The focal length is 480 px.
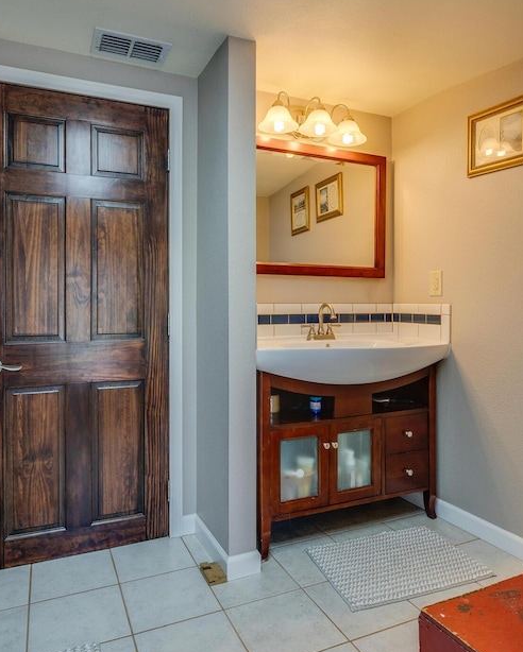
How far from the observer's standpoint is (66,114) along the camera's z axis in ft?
6.84

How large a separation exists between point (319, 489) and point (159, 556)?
768mm

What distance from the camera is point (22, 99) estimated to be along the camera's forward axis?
6.60 ft

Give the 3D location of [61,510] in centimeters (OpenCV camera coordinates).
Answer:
(-88, 81, 216)

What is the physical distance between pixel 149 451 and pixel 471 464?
156cm

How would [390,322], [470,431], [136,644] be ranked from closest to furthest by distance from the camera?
1. [136,644]
2. [470,431]
3. [390,322]

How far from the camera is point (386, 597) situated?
1867 millimetres

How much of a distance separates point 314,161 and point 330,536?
189 centimetres

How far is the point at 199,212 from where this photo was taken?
2.30 metres

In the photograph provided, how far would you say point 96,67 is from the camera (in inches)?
83.6

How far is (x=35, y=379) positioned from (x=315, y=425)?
1239 mm

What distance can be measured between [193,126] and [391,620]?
2.23 meters

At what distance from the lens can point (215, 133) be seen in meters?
2.09

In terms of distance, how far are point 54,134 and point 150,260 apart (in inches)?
26.7

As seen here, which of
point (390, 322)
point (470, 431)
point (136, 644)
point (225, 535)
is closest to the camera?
point (136, 644)

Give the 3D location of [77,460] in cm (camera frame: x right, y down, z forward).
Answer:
(-82, 60, 217)

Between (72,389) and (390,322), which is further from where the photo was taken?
(390,322)

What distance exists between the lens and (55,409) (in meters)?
2.13

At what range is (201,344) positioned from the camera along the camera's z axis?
7.55ft

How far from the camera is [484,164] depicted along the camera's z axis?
2255mm

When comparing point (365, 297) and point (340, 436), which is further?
point (365, 297)

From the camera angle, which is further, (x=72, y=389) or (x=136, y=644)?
(x=72, y=389)

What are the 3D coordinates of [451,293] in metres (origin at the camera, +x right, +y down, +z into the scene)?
(0.97, -0.17, 2.47)
